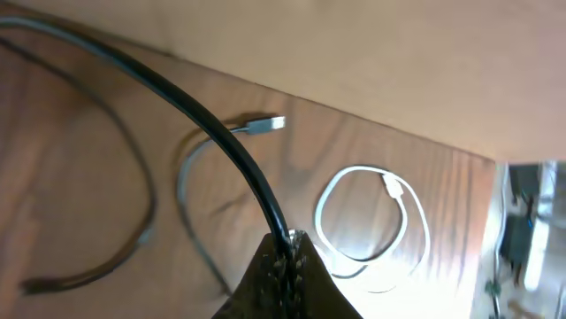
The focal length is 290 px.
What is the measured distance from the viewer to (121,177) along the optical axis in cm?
26.3

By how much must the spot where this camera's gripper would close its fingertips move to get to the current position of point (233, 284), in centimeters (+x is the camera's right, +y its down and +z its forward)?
(-4.5, 8.7, 18.0)

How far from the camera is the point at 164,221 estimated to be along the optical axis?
268 millimetres

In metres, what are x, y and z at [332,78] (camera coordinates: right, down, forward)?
(0.043, -0.067, 0.240)

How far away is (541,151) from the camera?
280 millimetres

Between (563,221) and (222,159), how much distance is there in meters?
1.825

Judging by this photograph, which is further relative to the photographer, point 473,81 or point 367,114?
point 367,114

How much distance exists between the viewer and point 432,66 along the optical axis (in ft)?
0.606

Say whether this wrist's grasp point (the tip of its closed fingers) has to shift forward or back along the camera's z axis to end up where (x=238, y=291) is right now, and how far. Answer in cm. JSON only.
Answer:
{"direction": "back", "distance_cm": 3.3}

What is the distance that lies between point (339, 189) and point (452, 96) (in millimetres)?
136

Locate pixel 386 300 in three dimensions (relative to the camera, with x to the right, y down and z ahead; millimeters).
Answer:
(114, 152, 304)

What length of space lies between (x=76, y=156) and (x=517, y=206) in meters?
1.706

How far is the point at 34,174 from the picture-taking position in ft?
0.821

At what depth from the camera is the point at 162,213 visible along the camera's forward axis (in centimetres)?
26.8

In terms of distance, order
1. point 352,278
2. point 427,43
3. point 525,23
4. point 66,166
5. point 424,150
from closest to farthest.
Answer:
point 525,23, point 427,43, point 66,166, point 352,278, point 424,150

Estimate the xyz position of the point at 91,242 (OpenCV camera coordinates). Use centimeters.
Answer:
(-16.9, 7.5, 25.5)

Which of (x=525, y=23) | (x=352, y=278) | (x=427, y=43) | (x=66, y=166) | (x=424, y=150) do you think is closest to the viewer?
(x=525, y=23)

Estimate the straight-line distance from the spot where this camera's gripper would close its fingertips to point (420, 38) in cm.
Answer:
14.6

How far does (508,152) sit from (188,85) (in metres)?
0.342

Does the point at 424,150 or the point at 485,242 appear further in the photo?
the point at 485,242

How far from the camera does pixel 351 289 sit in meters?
0.297

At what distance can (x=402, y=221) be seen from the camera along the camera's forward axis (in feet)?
1.029

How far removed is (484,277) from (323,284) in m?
1.590

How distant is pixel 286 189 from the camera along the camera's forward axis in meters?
0.292

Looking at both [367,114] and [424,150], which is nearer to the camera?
[367,114]

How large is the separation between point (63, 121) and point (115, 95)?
0.050 meters

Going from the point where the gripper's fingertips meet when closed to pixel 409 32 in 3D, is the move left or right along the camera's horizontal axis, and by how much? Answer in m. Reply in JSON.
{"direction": "right", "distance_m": 0.072}
